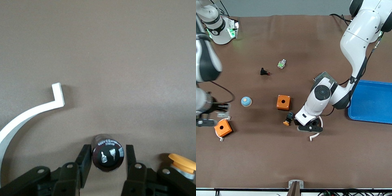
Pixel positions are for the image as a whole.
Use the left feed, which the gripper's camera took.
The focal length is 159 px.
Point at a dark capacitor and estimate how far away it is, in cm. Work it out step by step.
Location: (108, 155)
Edge pixels: (92, 149), (123, 160)
Span in pixels = √((123 - 92)² + (160 - 149)²) = 33 px
Physical span ≈ 2.9 cm
Distance = focal length × physical span / span in pixels = 159 × 2.9 / 33 = 14.0 cm
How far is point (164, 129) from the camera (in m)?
0.205
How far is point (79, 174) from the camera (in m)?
0.115
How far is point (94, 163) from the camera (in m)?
0.138
